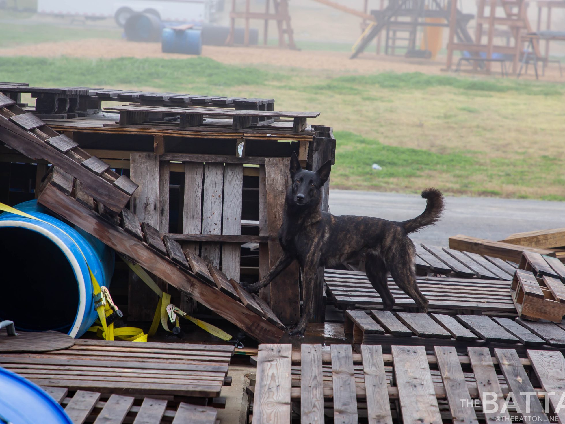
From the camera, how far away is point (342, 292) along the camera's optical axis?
5745 mm

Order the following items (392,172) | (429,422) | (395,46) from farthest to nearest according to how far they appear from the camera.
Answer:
(395,46) > (392,172) > (429,422)

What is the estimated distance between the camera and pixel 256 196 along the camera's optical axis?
579 centimetres

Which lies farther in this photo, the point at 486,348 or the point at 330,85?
the point at 330,85

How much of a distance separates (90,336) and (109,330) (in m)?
0.42

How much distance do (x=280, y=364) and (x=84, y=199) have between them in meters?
2.09

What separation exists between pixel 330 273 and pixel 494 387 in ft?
9.17

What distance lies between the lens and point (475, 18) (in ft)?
144

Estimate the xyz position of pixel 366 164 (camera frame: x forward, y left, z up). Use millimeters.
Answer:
(17308, -2383, 1353)

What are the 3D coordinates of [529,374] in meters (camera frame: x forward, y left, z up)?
(4.44, -1.80, -1.18)

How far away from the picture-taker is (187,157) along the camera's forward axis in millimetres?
5236

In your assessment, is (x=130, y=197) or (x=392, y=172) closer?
(x=130, y=197)

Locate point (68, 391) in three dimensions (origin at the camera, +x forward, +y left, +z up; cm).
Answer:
(380, 130, -109)

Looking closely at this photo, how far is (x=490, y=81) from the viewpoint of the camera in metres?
28.0

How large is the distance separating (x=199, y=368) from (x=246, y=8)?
118 feet

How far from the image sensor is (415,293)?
5.18 meters

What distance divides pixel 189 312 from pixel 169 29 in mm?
27718

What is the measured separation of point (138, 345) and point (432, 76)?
86.0 feet

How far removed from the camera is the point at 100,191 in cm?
466

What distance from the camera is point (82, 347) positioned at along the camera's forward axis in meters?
4.33

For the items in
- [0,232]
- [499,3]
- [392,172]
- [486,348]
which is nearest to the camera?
[486,348]

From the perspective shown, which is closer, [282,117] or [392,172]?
[282,117]

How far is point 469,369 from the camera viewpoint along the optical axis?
4.41 meters
